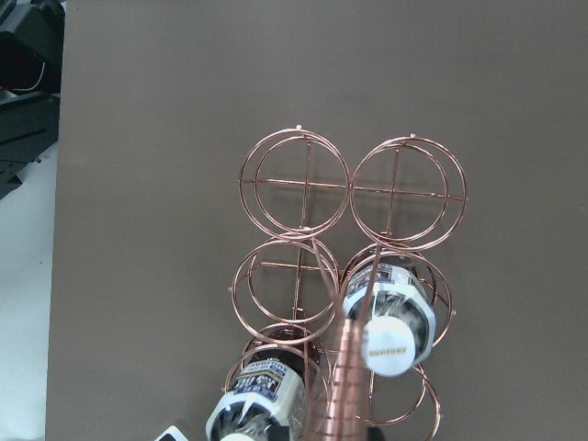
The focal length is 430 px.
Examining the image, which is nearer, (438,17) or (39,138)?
(438,17)

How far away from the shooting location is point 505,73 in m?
0.428

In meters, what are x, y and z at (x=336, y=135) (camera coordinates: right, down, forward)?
(0.044, -0.091, 0.446)

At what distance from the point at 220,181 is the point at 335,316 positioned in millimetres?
189

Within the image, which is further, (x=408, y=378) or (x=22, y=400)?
(x=22, y=400)

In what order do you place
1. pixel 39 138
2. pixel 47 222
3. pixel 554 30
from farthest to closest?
pixel 47 222, pixel 39 138, pixel 554 30

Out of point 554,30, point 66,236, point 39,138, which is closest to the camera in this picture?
point 554,30

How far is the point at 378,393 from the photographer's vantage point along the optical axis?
0.453 m

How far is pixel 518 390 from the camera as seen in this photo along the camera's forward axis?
438 mm

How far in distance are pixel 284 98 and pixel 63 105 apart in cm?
24.5

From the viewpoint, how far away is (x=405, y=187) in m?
0.442

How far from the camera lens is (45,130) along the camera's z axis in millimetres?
514

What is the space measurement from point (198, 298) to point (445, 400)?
0.282 metres

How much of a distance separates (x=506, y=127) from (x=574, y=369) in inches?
10.06

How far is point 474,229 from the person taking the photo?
1.432 feet

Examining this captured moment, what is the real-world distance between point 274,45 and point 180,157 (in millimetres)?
155

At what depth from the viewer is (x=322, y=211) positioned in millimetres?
451

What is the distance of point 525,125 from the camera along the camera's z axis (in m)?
0.428

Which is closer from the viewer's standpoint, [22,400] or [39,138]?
[39,138]

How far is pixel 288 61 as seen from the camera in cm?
44.8

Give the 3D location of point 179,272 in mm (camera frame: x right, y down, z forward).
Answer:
(-126, 54, 469)

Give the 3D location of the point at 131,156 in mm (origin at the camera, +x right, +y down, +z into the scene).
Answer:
(-178, -73, 468)

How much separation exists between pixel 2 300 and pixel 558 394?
70.4cm
